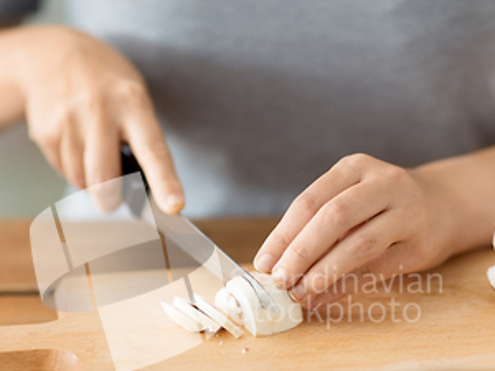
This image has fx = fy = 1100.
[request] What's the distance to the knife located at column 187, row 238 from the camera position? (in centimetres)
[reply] 61.7 centimetres
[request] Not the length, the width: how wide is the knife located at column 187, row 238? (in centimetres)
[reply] 2.4 centimetres
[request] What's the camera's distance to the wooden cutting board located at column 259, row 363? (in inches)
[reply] 20.0 inches
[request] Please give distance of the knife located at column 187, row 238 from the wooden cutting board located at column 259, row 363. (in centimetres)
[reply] 13.0 centimetres
